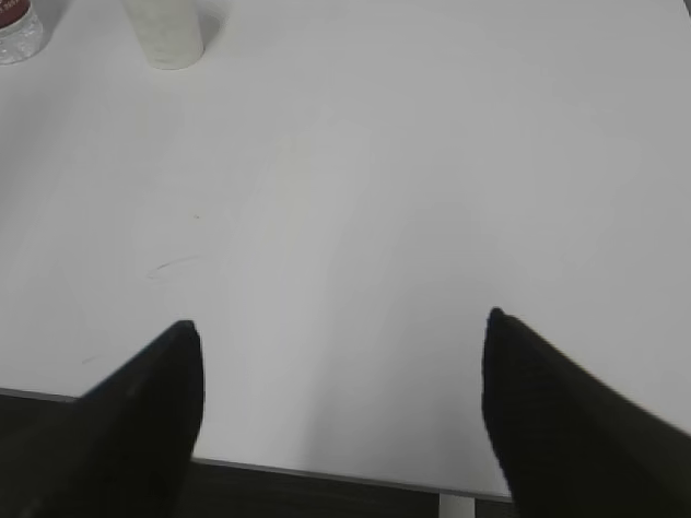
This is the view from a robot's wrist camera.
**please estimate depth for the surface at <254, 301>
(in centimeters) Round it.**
37cm

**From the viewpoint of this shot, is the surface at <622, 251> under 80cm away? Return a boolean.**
true

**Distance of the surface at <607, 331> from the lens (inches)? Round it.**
14in

